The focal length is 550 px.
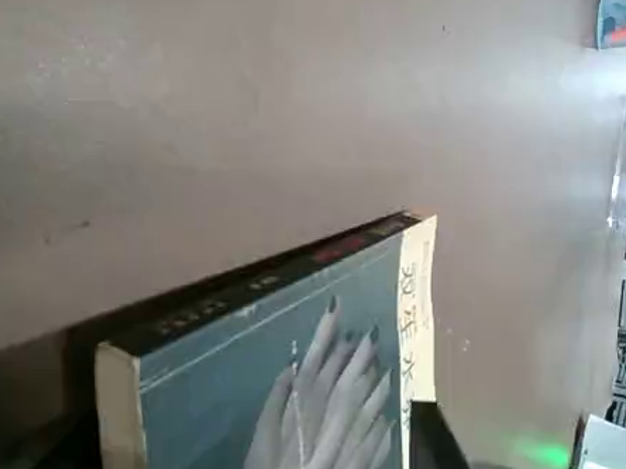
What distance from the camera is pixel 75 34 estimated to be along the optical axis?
0.13 m

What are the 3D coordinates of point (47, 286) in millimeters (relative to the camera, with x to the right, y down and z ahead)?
(-64, 12, 129)

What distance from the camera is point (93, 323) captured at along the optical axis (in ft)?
0.46

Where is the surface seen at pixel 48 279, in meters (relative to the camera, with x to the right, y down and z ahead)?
(-0.063, 0.011, 0.129)

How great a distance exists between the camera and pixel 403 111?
28.4 cm

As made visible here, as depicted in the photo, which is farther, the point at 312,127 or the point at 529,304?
the point at 529,304

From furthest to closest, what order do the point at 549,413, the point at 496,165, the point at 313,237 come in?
the point at 549,413
the point at 496,165
the point at 313,237

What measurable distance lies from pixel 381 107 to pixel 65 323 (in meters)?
0.18

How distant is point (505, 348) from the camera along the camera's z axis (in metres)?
0.51

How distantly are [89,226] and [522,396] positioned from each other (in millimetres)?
563

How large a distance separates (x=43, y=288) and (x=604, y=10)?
0.90 meters

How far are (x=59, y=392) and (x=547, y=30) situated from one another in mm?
555

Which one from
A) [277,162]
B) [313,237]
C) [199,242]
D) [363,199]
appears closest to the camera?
[199,242]

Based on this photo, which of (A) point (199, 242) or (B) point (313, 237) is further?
(B) point (313, 237)

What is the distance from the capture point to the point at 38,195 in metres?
0.12

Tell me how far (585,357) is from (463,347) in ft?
2.57

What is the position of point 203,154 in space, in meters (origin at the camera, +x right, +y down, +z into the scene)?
(-0.034, -0.025, 0.168)

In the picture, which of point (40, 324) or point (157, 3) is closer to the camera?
point (40, 324)

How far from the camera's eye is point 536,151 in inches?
21.51

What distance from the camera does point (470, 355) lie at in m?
0.42

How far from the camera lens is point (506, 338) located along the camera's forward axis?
0.51 meters

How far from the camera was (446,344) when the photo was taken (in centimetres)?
37.1

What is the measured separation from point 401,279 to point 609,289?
123.8 centimetres
